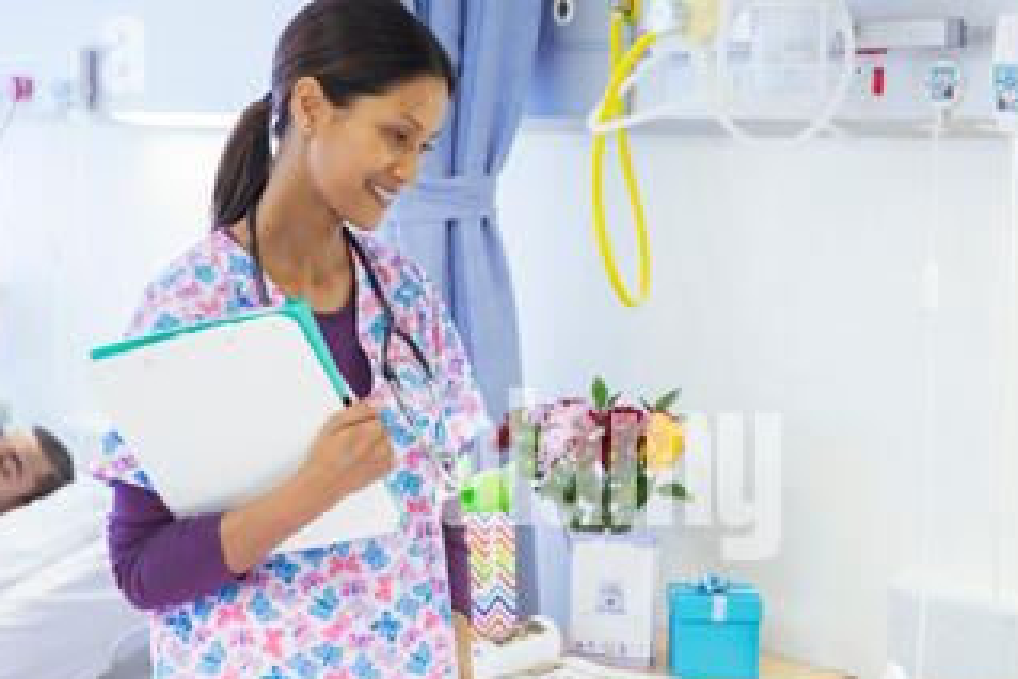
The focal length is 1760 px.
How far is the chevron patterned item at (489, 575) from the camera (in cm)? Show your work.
Opposite edges: (490, 513), (497, 637)
Physical size ≈ 18.9 cm
Apparent size = sqrt((497 - 490)^2 + (637 - 513)^2) = 124 px
Depth = focal length * physical size / apparent size = 1760 * 18.9 / 124 = 268.3 cm
